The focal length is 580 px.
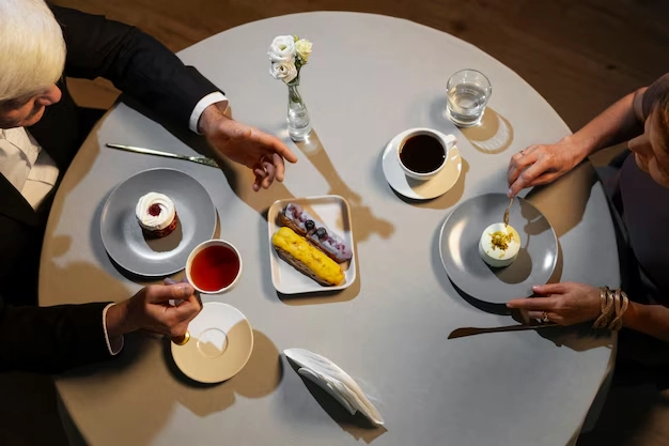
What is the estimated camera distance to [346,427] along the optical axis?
1.31 m

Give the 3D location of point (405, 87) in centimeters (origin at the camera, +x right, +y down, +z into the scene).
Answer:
(20, -38, 165)

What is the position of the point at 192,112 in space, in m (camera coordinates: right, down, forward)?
(-0.38, -0.29, 1.56)

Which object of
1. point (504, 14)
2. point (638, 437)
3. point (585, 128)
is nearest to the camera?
point (585, 128)

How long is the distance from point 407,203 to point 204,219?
52 cm

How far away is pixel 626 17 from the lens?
2836 mm

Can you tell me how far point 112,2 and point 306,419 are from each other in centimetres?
250

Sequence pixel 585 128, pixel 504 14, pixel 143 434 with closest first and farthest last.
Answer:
1. pixel 143 434
2. pixel 585 128
3. pixel 504 14

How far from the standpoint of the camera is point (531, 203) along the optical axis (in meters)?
1.50

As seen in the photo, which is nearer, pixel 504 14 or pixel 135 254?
pixel 135 254

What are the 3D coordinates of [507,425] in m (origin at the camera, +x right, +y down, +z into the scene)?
(0.38, 0.45, 1.30)

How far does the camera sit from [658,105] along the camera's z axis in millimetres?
1255

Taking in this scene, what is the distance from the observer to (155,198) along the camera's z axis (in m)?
1.46

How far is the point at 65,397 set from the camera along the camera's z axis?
134cm

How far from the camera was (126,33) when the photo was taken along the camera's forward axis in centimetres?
166

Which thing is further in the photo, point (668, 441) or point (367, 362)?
point (668, 441)

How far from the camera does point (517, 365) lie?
1.35 m

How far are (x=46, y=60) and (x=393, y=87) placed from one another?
2.88ft

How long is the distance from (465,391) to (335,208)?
55 cm

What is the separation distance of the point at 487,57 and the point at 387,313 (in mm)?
811

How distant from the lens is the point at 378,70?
1.67 meters

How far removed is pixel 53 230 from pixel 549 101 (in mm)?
2167

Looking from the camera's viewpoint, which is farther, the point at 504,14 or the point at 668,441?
the point at 504,14
